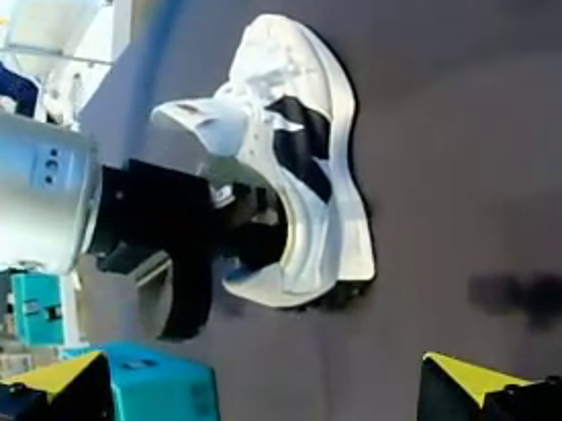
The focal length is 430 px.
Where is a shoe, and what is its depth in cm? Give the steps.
Position in the image: (281, 117)
Edges: (233, 57), (331, 288)
Size in the image = sqrt((331 - 233)^2 + (288 - 57)^2) = 251 px
Physical size: about 22.0 cm
Depth = focal length * physical size / size in the image = 430 * 22.0 / 251 = 37.7 cm
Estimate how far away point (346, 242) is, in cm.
36.2
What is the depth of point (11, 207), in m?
0.21
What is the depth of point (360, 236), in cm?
36.7
